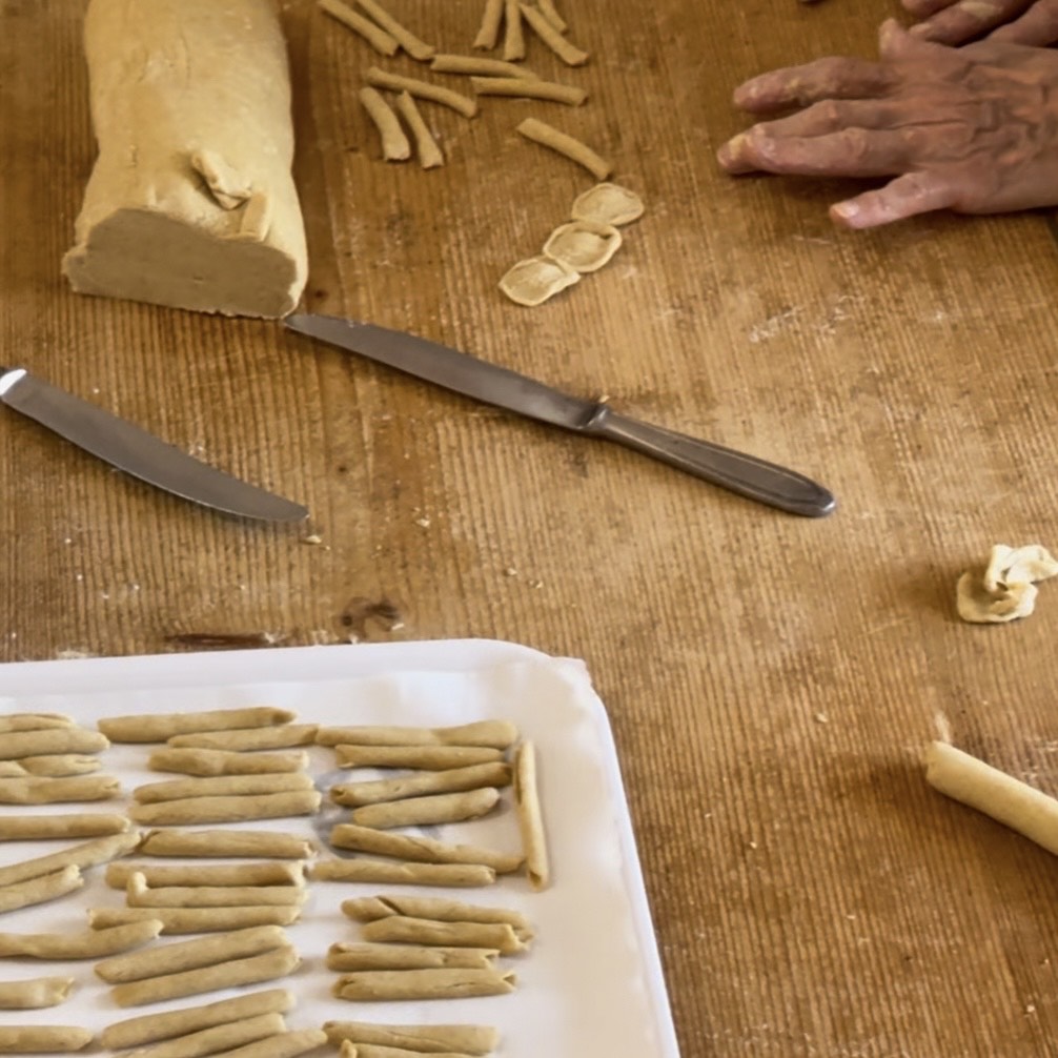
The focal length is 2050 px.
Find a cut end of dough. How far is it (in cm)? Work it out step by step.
Position in the image: (183, 267)
Edges: (70, 249), (304, 286)
Size in pixels = sqrt((304 - 70)**2 + (286 - 249)**2) = 237 px
Actual size ~ 8.6 cm
Depth = focal length * actual size / size in pixels = 2050 * 8.6 / 237 = 74.4 cm
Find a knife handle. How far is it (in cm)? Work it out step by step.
Position in the image: (714, 464)
Edges: (589, 419), (833, 508)
Size in pixels = sqrt((833 - 589)**2 + (508 - 419)**2) = 260 px
Actual size ~ 9.1 cm
Depth = focal length * actual size / size in pixels = 2050 * 9.1 / 260 = 71.8 cm
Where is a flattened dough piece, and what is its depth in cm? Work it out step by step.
Position in the image: (537, 281)
Edges: (500, 288), (578, 272)
Size in pixels = sqrt((578 - 500)**2 + (288 - 272)**2) = 80 px
Actual size ~ 3.1 cm
Depth = focal length * actual size / size in pixels = 2050 * 3.1 / 80 = 79.4 cm
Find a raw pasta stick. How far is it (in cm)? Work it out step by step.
Position in the image: (196, 917)
Edges: (88, 919), (300, 915)
Size in pixels = sqrt((300 - 88)**2 + (919 - 915)**2) = 212 px
Actual size ~ 6.3 cm
Depth = focal length * actual size / size in pixels = 2050 * 6.3 / 212 = 60.9 cm
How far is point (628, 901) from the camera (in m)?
0.62
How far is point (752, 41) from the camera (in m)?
0.86
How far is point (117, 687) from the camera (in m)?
0.66
